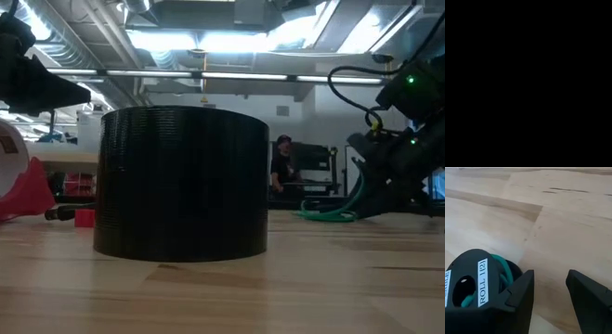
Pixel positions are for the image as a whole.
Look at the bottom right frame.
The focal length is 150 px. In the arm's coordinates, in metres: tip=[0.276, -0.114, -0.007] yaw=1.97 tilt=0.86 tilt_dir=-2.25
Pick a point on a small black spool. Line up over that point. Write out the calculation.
Small black spool: pixel (468, 283)
Where the gripper would land: (557, 275)
Offset right in the image ≈ -0.055 m
Offset up in the image ≈ -0.007 m
Image right, in the arm's axes = (cos(yaw), sin(yaw)) = (cos(1.97), sin(1.97)) = (-0.389, 0.921)
Image up, in the arm's axes = (-sin(yaw), cos(yaw)) = (-0.921, -0.389)
Move = offset right × image right + offset up × image up = -0.055 × (-0.389, 0.921) + (-0.007) × (-0.921, -0.389) = (0.028, -0.048) m
Target = tip + move = (0.276, -0.114) + (0.028, -0.048) = (0.304, -0.162) m
Length of the move = √(0.028² + (-0.048)²) = 0.056 m
Lined up to begin with (within 0.02 m)? 0.056 ≥ 0.02, so no
